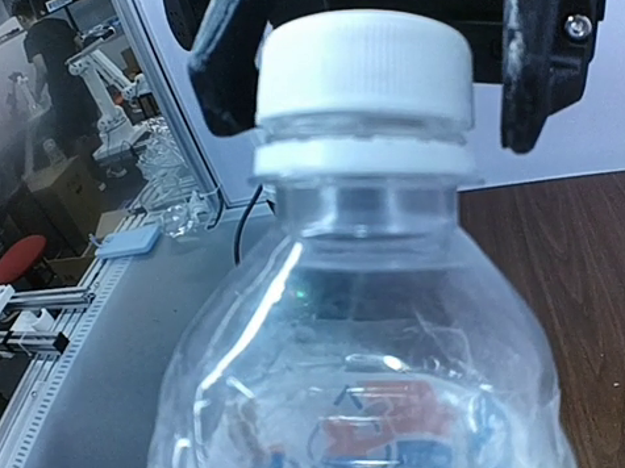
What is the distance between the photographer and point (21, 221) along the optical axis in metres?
2.261

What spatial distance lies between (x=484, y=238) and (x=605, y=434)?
31.2 cm

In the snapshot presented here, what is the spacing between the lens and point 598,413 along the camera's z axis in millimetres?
336

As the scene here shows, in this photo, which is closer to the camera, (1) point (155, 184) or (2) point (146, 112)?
(1) point (155, 184)

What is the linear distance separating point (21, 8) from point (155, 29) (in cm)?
274.1

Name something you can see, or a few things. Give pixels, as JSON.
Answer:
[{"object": "cap", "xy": [365, 66]}, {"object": "bottle", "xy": [355, 416]}]

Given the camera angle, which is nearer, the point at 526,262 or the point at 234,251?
the point at 526,262

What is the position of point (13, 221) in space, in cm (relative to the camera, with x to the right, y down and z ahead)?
(-175.7, -7.8, 222.7)

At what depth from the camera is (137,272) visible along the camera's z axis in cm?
77.0

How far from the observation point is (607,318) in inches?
16.02

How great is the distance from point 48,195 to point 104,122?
1478mm

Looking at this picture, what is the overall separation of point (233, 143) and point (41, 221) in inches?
86.04

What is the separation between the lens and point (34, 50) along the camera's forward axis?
99.43 inches

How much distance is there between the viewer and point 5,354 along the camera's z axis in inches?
28.62

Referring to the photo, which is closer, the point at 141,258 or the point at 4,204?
the point at 141,258

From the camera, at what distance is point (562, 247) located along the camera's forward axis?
0.507 meters

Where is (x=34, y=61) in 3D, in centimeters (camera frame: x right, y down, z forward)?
(-197.3, -119.6, 257.3)

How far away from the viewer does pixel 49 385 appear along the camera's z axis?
609mm
